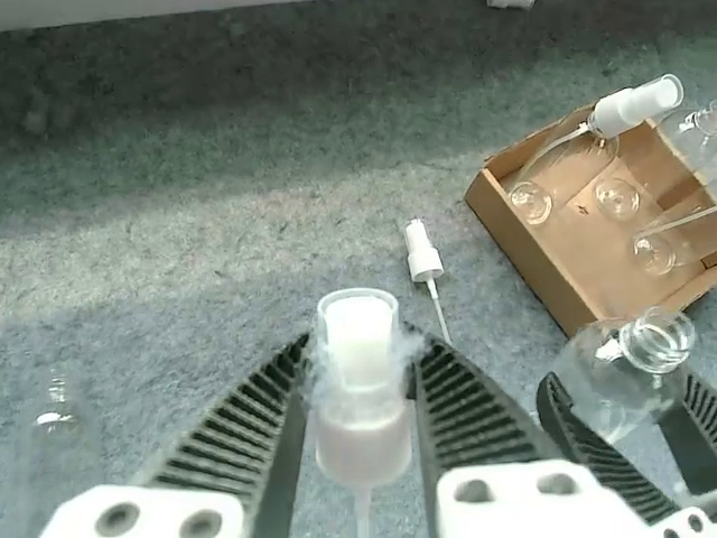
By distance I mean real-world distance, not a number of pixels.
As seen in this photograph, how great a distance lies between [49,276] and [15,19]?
20.8cm

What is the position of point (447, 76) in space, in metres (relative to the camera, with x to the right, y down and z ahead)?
(0.076, -0.162, 0.431)

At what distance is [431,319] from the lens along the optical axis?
1.151ft

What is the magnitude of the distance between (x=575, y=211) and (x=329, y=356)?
343 millimetres

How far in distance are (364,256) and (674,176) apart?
24.9cm

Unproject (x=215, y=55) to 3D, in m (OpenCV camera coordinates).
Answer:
(-0.113, -0.168, 0.402)

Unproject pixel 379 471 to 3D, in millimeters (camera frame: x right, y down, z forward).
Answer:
(5, 46, 115)

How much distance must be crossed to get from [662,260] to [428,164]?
197mm

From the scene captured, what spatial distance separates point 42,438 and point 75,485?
0.111ft

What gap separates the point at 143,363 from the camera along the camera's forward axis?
313 millimetres

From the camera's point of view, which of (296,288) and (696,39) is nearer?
(296,288)

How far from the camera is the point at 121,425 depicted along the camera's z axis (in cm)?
29.8

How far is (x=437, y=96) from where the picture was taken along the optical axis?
0.422 m

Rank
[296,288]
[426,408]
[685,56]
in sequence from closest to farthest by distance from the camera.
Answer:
[426,408] < [296,288] < [685,56]

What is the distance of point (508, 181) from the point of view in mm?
397

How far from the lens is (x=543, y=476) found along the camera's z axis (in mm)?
77

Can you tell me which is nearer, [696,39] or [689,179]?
[689,179]

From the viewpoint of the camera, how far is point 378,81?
41.8 cm

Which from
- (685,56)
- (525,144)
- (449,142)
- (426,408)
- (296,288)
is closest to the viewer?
(426,408)

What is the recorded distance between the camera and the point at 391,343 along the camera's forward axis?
11.2cm

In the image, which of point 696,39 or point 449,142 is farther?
point 696,39

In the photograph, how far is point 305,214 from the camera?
366mm

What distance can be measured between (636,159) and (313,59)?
0.275m
